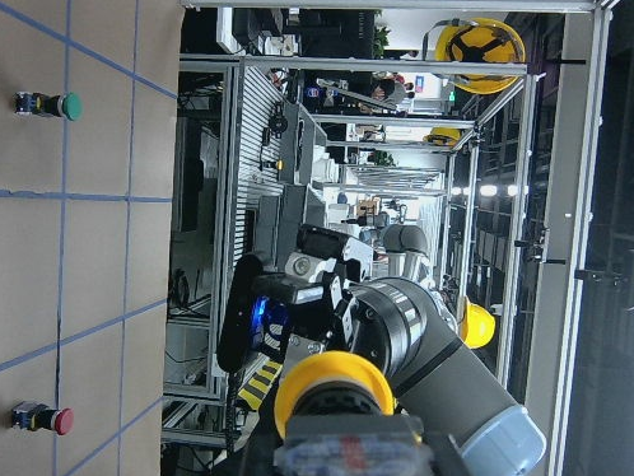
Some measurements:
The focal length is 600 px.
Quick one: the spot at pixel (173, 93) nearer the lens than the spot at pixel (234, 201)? Yes.
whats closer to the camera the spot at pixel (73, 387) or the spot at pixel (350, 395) The spot at pixel (350, 395).
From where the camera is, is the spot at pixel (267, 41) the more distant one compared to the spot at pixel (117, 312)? Yes.
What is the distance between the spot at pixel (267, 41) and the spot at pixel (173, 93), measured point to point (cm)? Roughly 100.9 cm.
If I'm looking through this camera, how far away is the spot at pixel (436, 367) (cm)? Roughly 47.4 cm.
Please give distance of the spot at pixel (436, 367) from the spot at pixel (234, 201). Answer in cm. Roughly 150.2 cm.
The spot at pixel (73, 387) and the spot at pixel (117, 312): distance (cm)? Roughly 18.8 cm.
